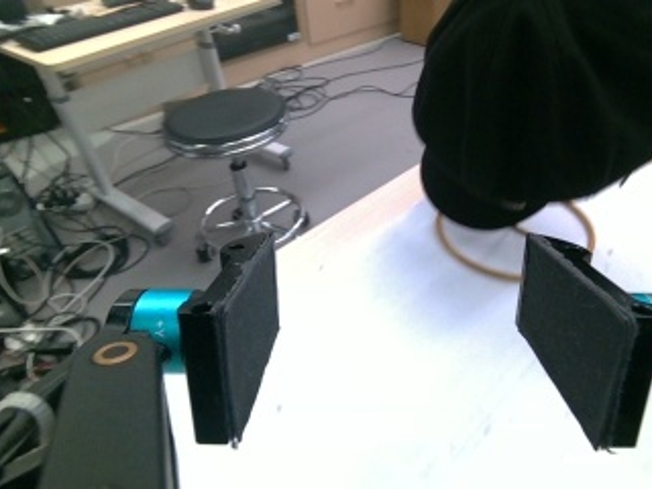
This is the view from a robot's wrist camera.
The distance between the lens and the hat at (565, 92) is 27.4 cm.
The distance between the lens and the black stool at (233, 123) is 106.9 cm.
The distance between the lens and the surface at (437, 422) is 30.8 cm.
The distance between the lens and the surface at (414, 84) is 234.6 cm.
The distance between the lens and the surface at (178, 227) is 156.6 cm.
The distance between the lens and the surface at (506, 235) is 44.6 cm.
